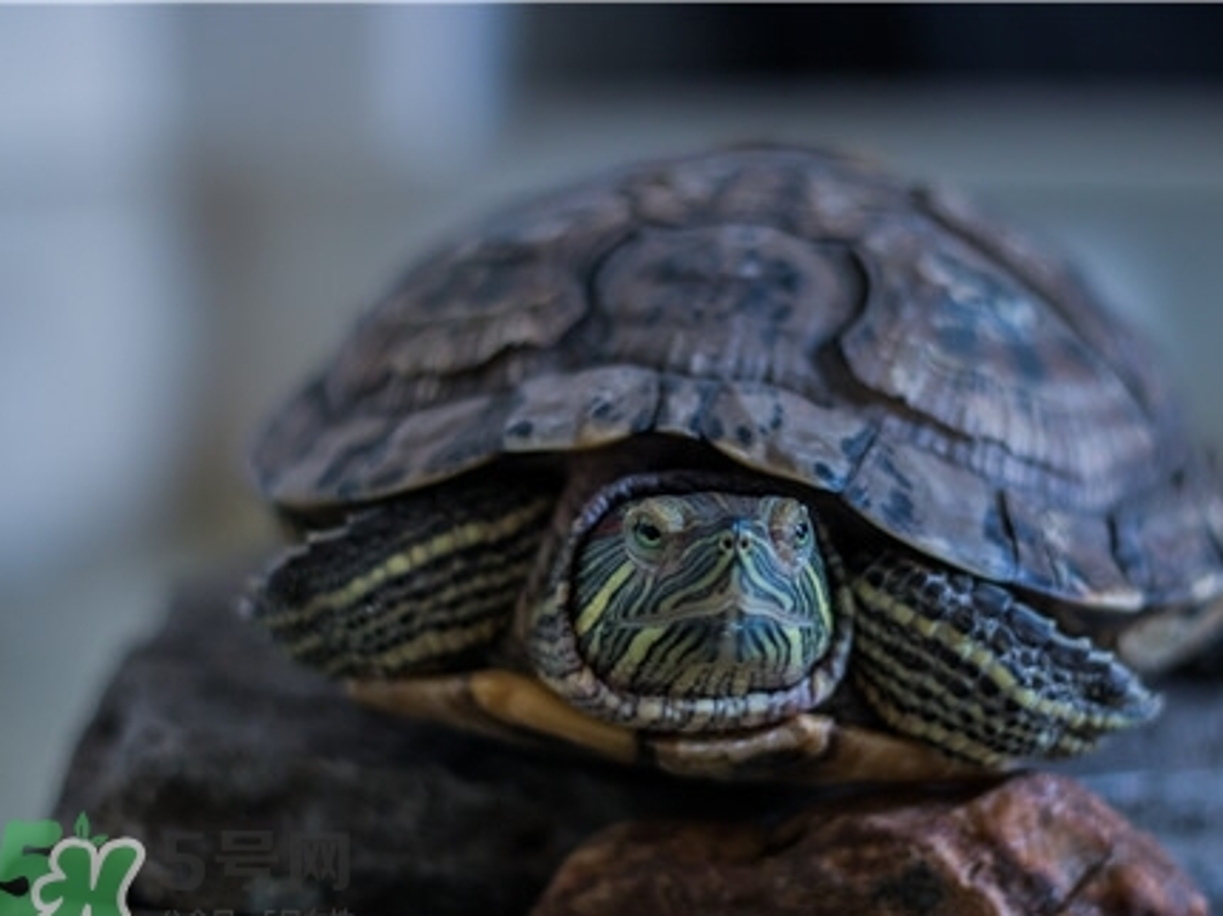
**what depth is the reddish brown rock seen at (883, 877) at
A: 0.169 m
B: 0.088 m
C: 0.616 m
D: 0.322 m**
D: 0.322 m

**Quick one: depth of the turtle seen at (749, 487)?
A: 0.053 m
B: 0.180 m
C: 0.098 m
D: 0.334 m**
D: 0.334 m

